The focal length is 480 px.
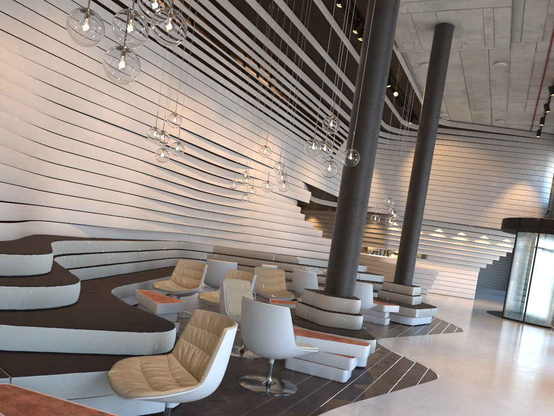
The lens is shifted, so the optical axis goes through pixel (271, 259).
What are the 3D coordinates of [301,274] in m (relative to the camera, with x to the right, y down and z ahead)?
(0.56, 0.27, 8.84)

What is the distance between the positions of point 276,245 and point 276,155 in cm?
215

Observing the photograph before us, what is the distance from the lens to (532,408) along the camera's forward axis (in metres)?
4.74

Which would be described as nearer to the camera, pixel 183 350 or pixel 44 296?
pixel 183 350

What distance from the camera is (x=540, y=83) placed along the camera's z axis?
39.9 ft

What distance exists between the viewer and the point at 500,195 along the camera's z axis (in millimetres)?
16708

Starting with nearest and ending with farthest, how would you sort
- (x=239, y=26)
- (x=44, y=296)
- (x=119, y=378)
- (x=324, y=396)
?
(x=119, y=378)
(x=44, y=296)
(x=324, y=396)
(x=239, y=26)

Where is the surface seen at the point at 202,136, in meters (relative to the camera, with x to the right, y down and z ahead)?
(-1.25, -2.22, 8.58)

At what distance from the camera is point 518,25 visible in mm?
9456

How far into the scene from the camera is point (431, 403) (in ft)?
14.4

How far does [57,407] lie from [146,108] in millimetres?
5862

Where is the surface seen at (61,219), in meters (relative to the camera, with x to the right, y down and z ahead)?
(-2.71, -0.52, 6.14)

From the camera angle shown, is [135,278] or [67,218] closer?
[67,218]

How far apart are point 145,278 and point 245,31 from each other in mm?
5427

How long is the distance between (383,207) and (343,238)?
12.4 m

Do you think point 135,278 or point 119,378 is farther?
point 135,278

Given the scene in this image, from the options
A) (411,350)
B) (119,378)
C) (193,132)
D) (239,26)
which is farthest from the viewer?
(239,26)

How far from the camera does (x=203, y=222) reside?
1025 cm

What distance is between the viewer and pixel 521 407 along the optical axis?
470 cm

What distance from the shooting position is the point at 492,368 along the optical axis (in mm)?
6318

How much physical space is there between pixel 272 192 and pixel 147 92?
4714 mm

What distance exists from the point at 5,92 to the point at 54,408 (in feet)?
13.5

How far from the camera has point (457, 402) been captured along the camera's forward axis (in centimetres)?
457
